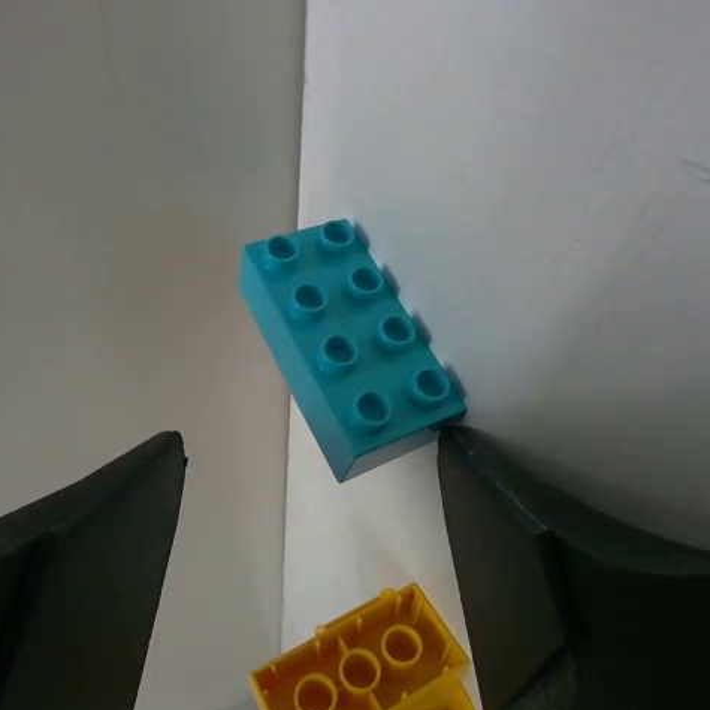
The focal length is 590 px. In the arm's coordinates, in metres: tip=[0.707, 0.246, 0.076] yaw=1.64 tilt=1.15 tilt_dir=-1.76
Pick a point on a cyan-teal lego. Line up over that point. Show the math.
Cyan-teal lego: pixel (374, 392)
Going straight down, the gripper lands at: (314, 438)
Gap right in the picture ≈ 0.011 m
Gap up in the picture ≈ 0.019 m
Picture right, in the arm's axes = (cos(yaw), sin(yaw)) = (cos(1.64), sin(1.64)) = (-0.069, 0.998)
Picture up, in the arm's axes = (-sin(yaw), cos(yaw)) = (-0.998, -0.069)
Move = gap right · picture right + gap up · picture up = 0.011 · (-0.069, 0.998) + 0.019 · (-0.998, -0.069) = (-0.020, 0.010) m
Goal = tip + move = (0.707, 0.246) + (-0.020, 0.010) = (0.687, 0.256) m
Length of the move = √((-0.020)² + 0.010²) = 0.022 m
Lined up to begin with (within 0.02 m)? 0.022 ≥ 0.02, so no
